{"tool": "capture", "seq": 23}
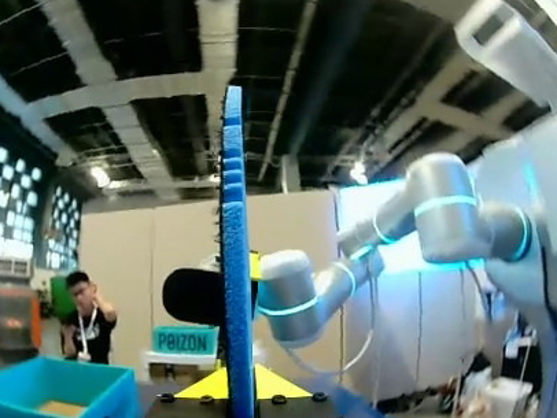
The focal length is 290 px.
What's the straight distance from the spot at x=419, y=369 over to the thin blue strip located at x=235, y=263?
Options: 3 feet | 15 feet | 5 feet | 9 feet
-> 9 feet
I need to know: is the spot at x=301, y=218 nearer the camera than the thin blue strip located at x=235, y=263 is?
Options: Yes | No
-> No
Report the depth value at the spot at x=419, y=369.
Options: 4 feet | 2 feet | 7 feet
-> 7 feet
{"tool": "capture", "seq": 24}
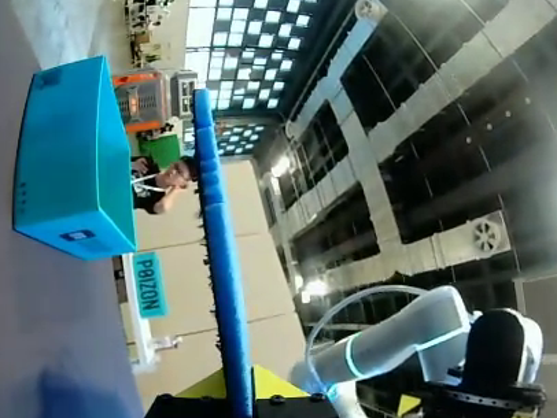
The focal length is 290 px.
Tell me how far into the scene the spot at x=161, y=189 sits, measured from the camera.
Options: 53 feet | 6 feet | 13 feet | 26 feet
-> 6 feet
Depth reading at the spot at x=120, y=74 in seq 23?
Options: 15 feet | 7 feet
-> 15 feet
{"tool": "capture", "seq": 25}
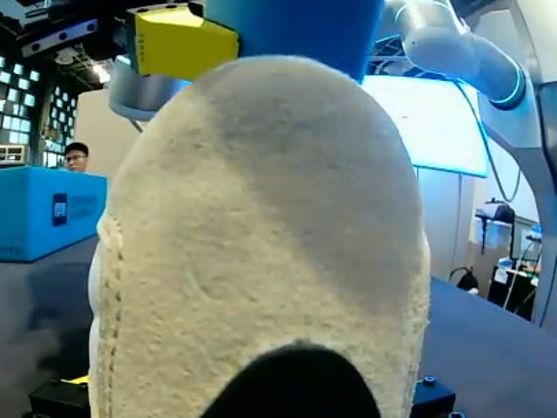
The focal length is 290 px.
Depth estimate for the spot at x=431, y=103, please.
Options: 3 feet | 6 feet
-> 6 feet
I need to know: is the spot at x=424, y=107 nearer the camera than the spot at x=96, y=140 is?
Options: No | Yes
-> Yes
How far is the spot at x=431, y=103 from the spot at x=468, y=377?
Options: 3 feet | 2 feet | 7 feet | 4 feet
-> 7 feet
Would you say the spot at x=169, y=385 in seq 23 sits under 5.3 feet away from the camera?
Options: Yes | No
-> Yes
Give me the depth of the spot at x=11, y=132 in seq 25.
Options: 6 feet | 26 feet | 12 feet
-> 12 feet
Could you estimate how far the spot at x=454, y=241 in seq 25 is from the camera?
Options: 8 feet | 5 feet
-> 8 feet
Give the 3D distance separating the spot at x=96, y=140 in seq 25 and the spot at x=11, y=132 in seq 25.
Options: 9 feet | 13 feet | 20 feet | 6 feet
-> 13 feet
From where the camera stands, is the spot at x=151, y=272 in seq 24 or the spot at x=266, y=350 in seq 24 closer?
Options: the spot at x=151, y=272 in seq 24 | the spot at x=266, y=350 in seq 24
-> the spot at x=151, y=272 in seq 24
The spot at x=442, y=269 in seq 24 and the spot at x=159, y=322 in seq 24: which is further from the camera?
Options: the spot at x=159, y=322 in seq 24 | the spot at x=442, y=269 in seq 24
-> the spot at x=442, y=269 in seq 24
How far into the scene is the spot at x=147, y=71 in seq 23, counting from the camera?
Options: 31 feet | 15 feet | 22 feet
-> 15 feet
